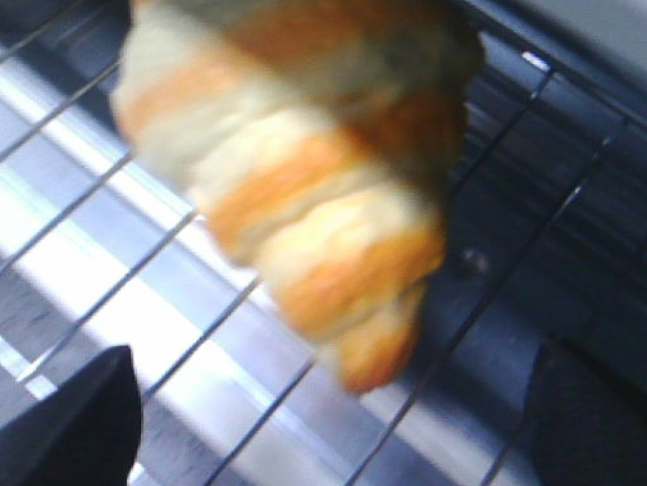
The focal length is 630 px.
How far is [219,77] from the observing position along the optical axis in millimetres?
134

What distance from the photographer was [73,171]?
234 millimetres

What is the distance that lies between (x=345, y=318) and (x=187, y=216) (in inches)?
3.48

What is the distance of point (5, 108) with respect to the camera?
0.231 meters

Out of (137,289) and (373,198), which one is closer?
(373,198)

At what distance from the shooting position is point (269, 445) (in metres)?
0.215

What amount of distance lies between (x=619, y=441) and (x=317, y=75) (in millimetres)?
91

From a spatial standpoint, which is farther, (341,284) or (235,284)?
(235,284)

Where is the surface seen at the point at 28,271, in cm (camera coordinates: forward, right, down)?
(23.0, -10.5, 1.0)

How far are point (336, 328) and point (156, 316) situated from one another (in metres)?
0.102

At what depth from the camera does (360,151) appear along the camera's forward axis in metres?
0.135

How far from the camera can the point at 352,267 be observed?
0.135m

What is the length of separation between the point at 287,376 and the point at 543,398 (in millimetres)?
131

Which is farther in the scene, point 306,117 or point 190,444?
point 190,444

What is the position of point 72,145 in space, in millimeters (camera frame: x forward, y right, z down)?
(221, -87, -34)

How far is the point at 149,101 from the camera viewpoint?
0.473 feet

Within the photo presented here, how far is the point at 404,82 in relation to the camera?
143 mm

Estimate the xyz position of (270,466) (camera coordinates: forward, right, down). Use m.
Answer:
(0.213, -0.017, 0.074)

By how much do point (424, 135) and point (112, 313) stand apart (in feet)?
0.441

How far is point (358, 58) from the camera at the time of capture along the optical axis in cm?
13.8
